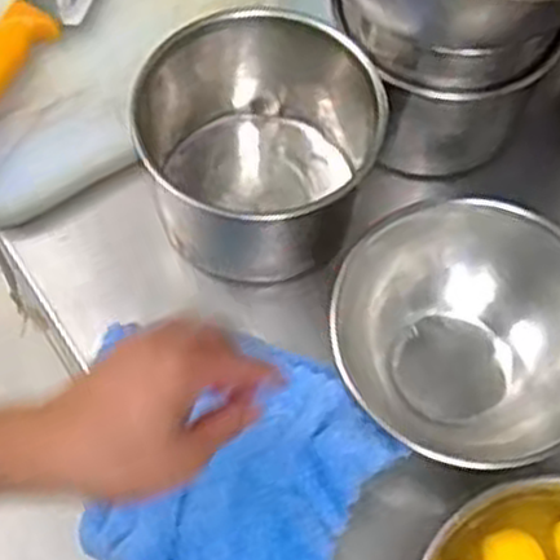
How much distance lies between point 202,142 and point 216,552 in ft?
0.982

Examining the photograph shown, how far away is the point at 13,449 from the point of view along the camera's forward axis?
0.426m

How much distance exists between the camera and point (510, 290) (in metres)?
0.617

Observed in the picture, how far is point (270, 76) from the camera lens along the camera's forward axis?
0.685 metres

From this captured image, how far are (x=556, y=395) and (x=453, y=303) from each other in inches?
3.63

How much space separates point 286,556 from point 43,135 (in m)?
0.333

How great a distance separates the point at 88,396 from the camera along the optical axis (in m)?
0.446

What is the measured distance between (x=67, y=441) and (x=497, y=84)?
35.9cm

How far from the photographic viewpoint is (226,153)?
0.708 meters

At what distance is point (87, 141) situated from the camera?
684 mm

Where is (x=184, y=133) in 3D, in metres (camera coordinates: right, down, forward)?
(-0.069, -0.104, 0.705)

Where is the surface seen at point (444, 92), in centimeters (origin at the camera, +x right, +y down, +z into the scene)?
(10.4, -11.8, 63.6)

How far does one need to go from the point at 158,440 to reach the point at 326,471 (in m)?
0.168

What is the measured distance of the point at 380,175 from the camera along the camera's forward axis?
2.307ft

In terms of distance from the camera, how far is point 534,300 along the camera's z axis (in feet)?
1.985

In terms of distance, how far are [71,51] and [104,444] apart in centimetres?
37.3

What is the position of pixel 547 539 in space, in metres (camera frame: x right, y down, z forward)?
(0.150, 0.146, 0.551)

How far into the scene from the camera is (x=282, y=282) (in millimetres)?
668
